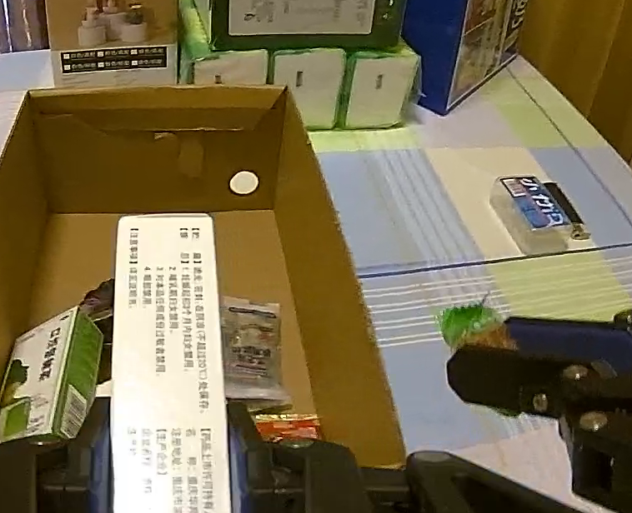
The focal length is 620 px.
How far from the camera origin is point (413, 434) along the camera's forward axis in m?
0.426

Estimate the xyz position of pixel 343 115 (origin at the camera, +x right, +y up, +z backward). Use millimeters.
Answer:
(33, 156, -683)

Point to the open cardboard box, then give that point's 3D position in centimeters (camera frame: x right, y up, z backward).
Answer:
(340,266), at (1.4, -0.5, -36.4)

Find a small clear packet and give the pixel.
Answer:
[256, 336]

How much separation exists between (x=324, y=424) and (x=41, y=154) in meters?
0.317

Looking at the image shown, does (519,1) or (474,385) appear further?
(519,1)

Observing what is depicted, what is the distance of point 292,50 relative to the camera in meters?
0.612

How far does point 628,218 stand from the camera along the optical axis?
0.661 meters

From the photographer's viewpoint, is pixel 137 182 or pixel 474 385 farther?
pixel 137 182

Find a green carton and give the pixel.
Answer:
(48, 371)

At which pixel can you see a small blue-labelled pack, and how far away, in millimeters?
[534,213], 585 millimeters

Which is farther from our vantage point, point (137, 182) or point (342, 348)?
point (137, 182)

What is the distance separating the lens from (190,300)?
0.485ft

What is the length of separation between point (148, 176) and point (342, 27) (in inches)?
10.24

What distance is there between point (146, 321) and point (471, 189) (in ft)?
1.827

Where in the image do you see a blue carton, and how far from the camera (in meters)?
(474, 2), 0.669 meters

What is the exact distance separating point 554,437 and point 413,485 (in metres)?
0.396

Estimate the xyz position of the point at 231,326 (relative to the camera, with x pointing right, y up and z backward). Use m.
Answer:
(-0.059, -0.050, -0.436)

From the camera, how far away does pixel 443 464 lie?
97 mm

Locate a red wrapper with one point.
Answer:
(283, 425)

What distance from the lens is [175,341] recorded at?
0.460 ft

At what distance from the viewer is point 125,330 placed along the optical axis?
139 millimetres

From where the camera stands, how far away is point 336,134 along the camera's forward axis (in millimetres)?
688
